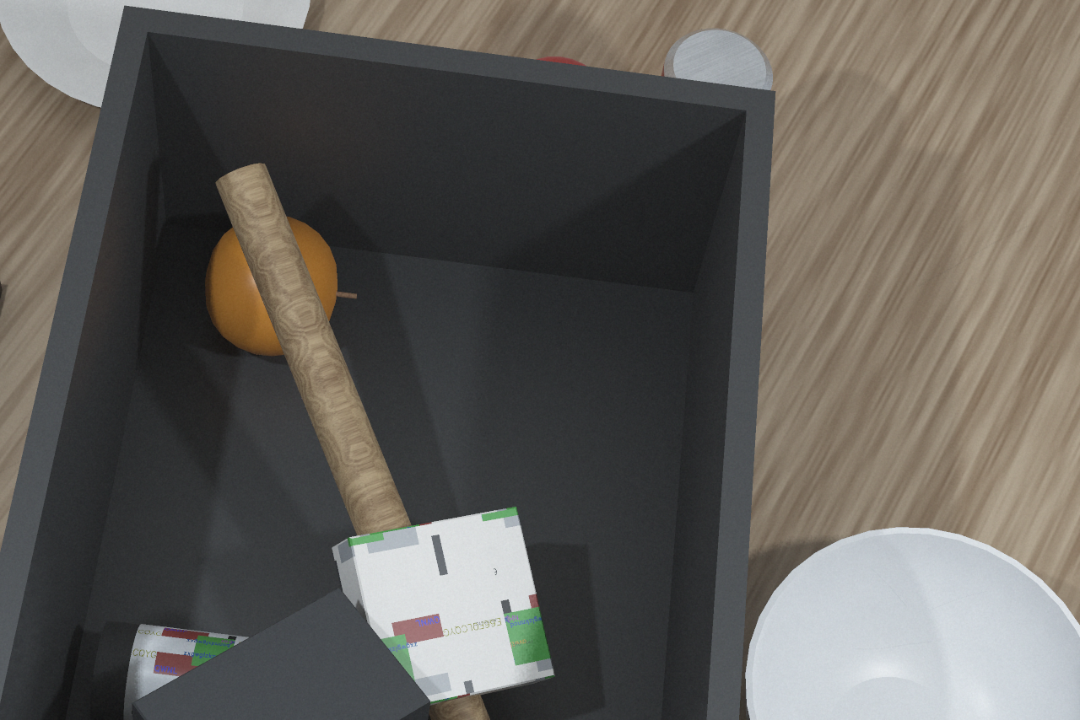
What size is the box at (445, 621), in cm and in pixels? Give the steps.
Physical size ≈ 7.9 cm
Opposite edges: (424, 523), (462, 697)
Size in the image = √((462 - 424)² + (697 - 523)²) = 178 px
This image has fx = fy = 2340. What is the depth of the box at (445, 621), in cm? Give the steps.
Distance from the camera = focal length · physical size / size in the image = 2340 · 7.9 / 178 = 103.9 cm
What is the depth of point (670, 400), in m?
1.185
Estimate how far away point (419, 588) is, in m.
1.040
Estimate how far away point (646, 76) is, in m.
1.074
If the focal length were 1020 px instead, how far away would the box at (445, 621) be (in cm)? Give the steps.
Distance from the camera = focal length · physical size / size in the image = 1020 · 7.9 / 178 = 45.3 cm
